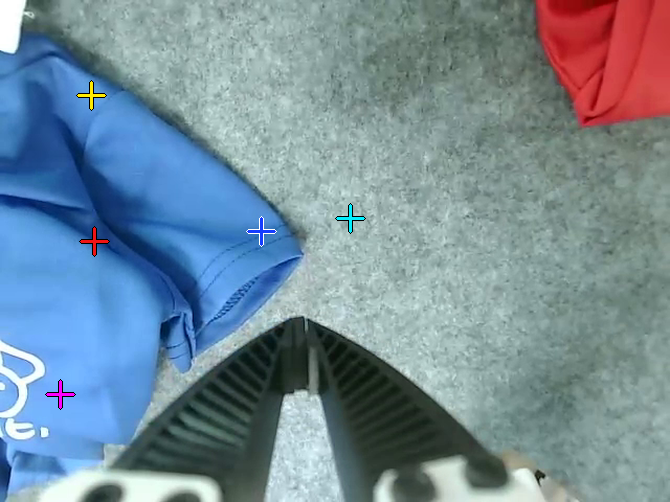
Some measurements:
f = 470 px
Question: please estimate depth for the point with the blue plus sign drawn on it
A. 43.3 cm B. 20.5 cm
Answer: B

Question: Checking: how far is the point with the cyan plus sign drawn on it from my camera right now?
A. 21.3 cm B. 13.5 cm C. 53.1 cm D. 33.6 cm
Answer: A

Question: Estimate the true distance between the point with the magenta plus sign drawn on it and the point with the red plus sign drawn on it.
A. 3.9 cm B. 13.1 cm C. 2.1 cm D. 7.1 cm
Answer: D

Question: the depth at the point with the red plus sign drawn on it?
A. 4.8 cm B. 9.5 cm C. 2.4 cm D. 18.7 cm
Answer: D

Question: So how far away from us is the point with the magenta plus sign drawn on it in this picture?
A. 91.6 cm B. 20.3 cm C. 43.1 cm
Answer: B

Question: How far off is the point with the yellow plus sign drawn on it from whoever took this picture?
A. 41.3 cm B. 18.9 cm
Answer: B

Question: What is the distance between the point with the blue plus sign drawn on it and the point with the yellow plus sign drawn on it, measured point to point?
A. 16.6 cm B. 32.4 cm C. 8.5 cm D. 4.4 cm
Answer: C

